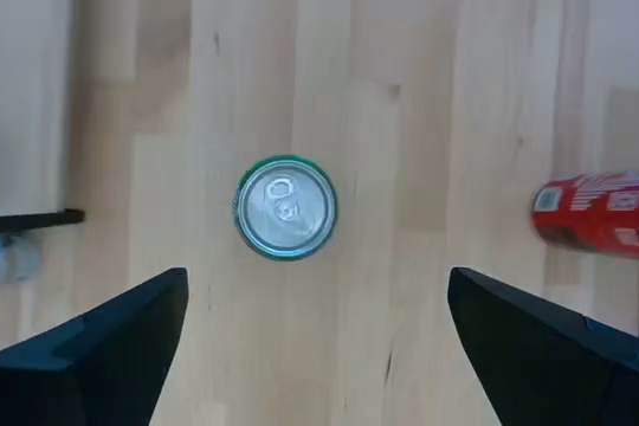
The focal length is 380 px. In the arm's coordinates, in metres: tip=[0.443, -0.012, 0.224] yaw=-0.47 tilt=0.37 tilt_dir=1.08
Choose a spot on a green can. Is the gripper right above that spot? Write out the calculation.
Green can: at (286, 207)
Going straight down, the gripper lands at: (295, 255)
Offset right in the image ≈ -0.005 m
Offset up in the image ≈ 0.027 m
Image right, in the arm's axes = (cos(yaw), sin(yaw)) = (cos(-0.47), sin(-0.47)) = (0.892, -0.453)
Image up, in the arm's axes = (-sin(yaw), cos(yaw)) = (0.453, 0.892)
Move = offset right * image right + offset up * image up = -0.005 * (0.892, -0.453) + 0.027 * (0.453, 0.892) = (0.008, 0.026) m
Goal = tip + move = (0.443, -0.012) + (0.008, 0.026) = (0.451, 0.014) m
Distance to move = sqrt(0.008^2 + 0.026^2) = 0.027 m
Lined up (within 0.02 m)? 0.027 >= 0.02, so no
